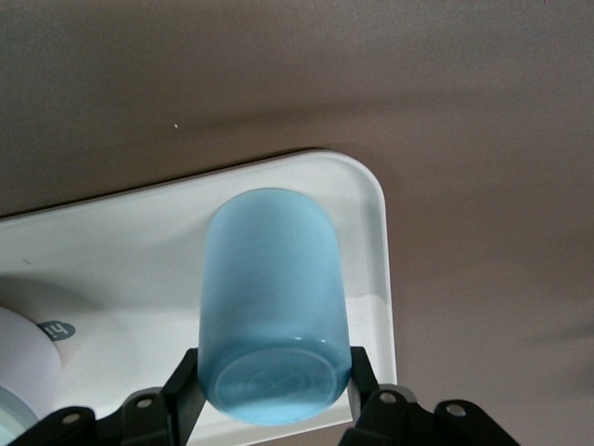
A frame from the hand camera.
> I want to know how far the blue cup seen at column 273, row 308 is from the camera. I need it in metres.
0.122
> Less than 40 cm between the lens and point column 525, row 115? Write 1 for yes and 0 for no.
1
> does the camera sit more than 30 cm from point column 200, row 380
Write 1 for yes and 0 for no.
0
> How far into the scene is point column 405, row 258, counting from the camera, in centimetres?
21.7
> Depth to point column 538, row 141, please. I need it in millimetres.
187
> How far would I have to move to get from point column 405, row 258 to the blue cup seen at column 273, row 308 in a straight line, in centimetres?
12.0
